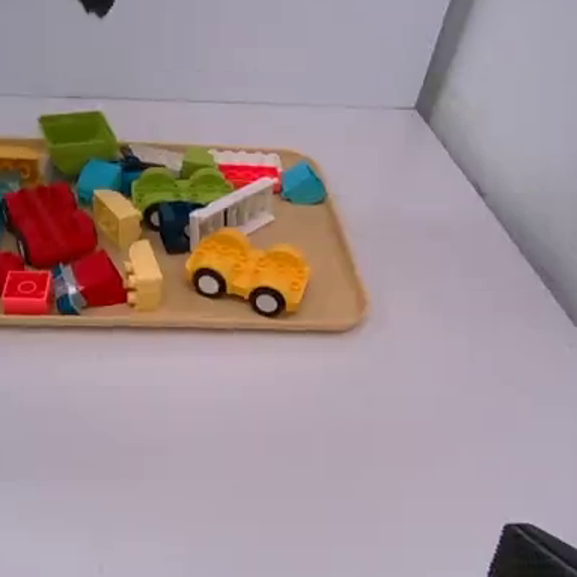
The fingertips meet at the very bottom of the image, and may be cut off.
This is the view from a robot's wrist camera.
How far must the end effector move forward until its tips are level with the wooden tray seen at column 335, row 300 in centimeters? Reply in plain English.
About 38.5 cm along the axis.

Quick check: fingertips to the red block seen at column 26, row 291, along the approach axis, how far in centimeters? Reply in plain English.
33.8 cm.

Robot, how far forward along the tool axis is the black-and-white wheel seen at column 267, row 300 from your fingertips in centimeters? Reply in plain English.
Still 35.5 cm.

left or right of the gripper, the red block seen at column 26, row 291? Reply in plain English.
I'd say left.

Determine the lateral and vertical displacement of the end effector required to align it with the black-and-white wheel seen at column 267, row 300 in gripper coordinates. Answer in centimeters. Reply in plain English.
In the gripper frame, pointing the fingers straight at the black-and-white wheel seen at column 267, row 300 calls for a shift of 4.1 cm to the right and 9.6 cm down.

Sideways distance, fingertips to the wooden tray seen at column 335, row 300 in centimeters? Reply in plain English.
That's 10.0 cm to the right.

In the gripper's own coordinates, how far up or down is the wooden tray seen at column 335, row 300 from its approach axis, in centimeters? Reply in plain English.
For the arm to point straight at the wooden tray seen at column 335, row 300, its up/down shift in the gripper frame is 10.8 cm down.

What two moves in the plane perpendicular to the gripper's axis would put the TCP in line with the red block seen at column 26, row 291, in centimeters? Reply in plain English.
To center the red block seen at column 26, row 291 on the tool axis, the gripper moves 13.9 cm to the left and 8.2 cm down.

